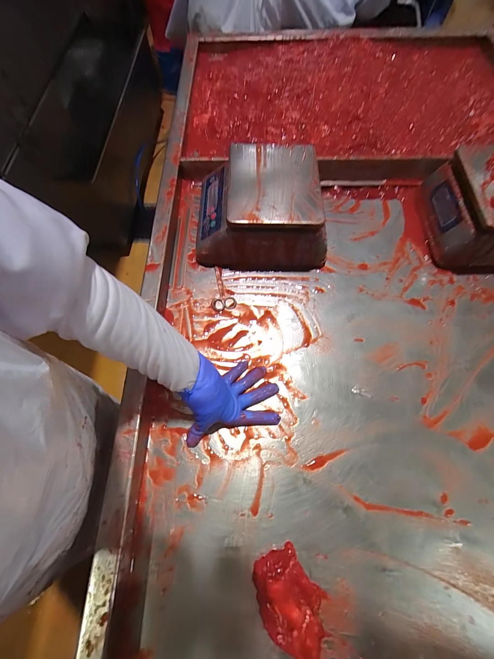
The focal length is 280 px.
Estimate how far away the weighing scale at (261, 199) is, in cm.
61.3
